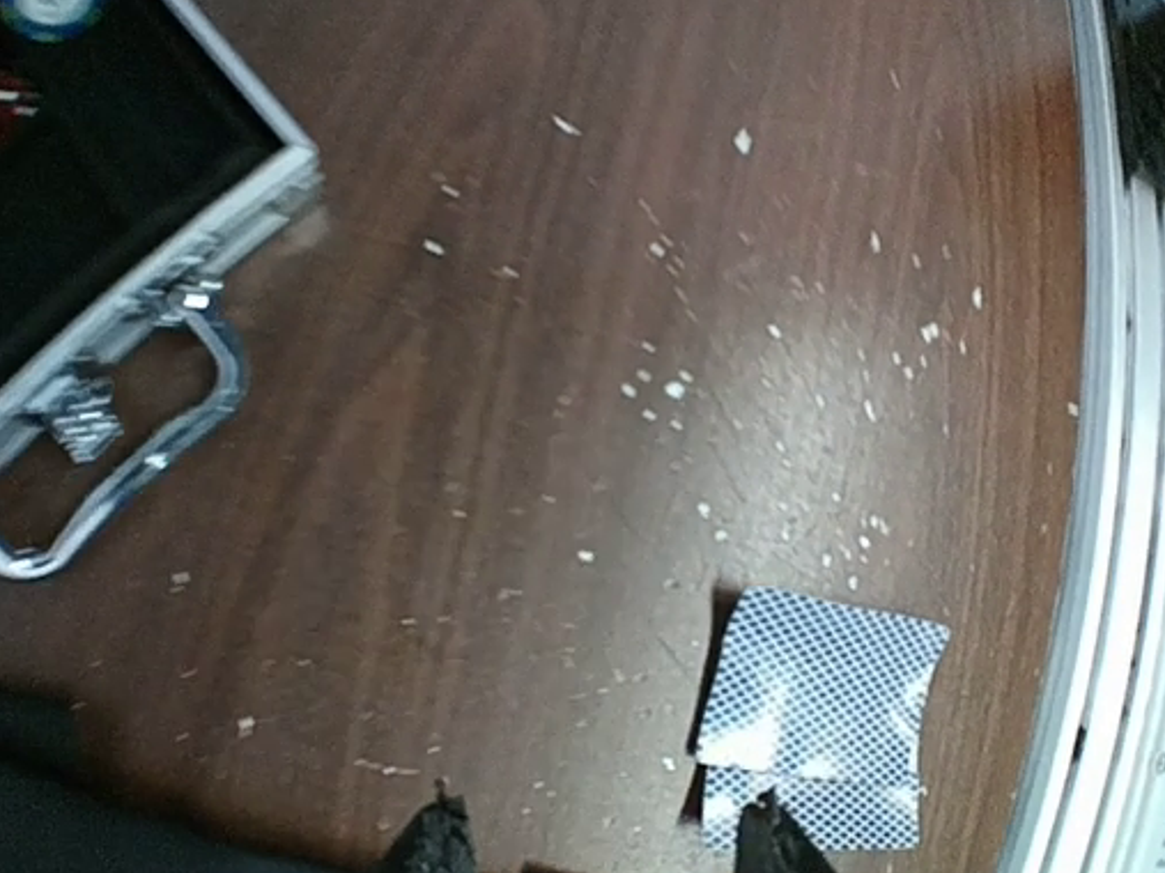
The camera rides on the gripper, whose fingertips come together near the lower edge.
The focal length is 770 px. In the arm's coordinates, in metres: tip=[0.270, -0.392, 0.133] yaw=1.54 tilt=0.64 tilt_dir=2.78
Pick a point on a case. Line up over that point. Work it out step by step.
Case: at (127, 223)
Spot straight below the gripper: (503, 688)
Gap right in the image ≈ -0.121 m
Gap up in the image ≈ 0.134 m
Image right, in the arm's axes = (cos(yaw), sin(yaw)) = (cos(1.54), sin(1.54)) = (0.031, 1.000)
Image up, in the arm's axes = (-sin(yaw), cos(yaw)) = (-1.000, 0.031)
Move = gap right * image right + gap up * image up = -0.121 * (0.031, 1.000) + 0.134 * (-1.000, 0.031) = (-0.138, -0.117) m
New position = tip + move = (0.270, -0.392) + (-0.138, -0.117) = (0.132, -0.509) m
Length of the move = sqrt((-0.138)^2 + (-0.117)^2) = 0.181 m
Lined up before moving (within 0.02 m)? 0.181 >= 0.02, so no
